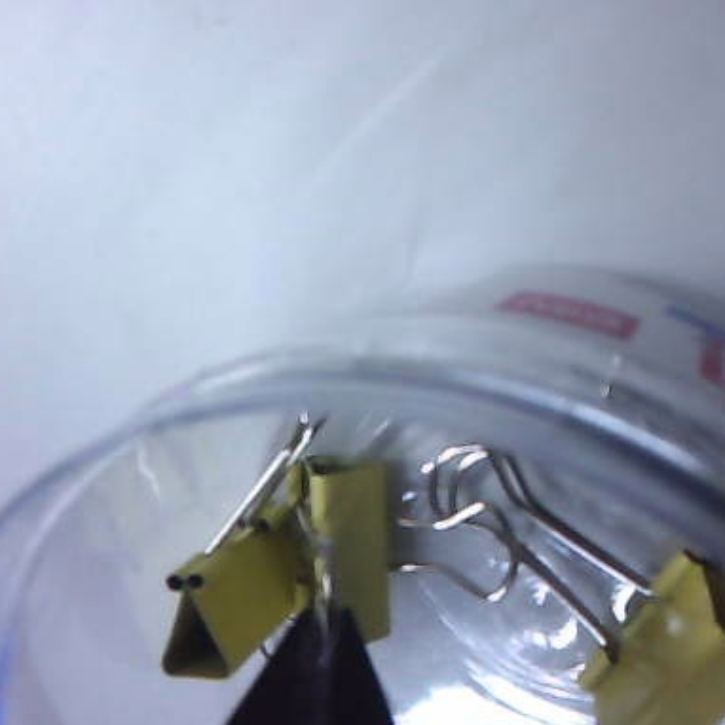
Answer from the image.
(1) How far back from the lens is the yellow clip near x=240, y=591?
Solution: About 12.3 centimetres.
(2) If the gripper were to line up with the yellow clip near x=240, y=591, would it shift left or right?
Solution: Left, as far as I can tell.
